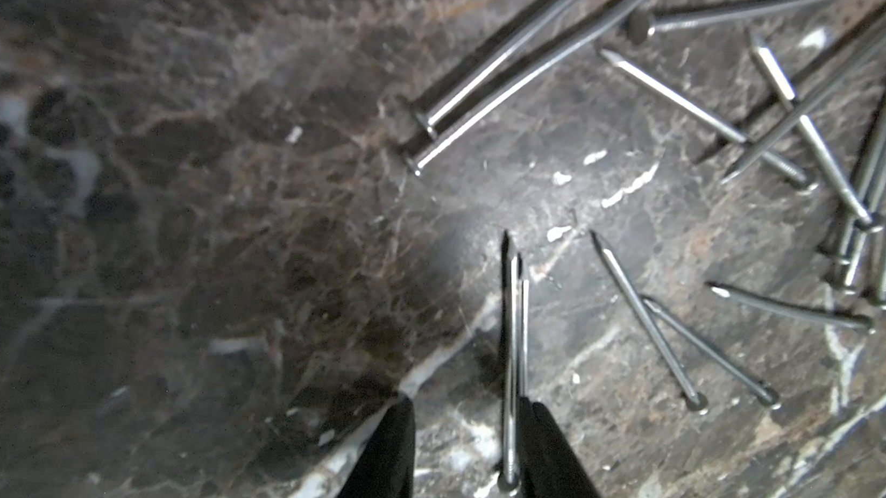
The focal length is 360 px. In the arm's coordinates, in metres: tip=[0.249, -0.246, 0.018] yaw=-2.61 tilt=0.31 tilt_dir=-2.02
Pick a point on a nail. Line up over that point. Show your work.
Nail: at (799, 176)
Spot straight below the gripper: (461, 404)
Error right in the picture ≈ 0.094 m
Error up in the picture ≈ 0.055 m
Picture right, in the arm's axes = (cos(yaw), sin(yaw)) = (cos(-2.61), sin(-2.61)) = (-0.862, -0.507)
Picture up, in the arm's axes = (-sin(yaw), cos(yaw)) = (0.507, -0.862)
Move = error right × picture right + error up × picture up = 0.094 × (-0.862, -0.507) + 0.055 × (0.507, -0.862) = (-0.053, -0.095) m
New position = tip + move = (0.249, -0.246) + (-0.053, -0.095) = (0.196, -0.341) m
Distance to move = √((-0.053)² + (-0.095)²) = 0.109 m
Already lined up (within 0.02 m)? 0.109 ≥ 0.02, so no
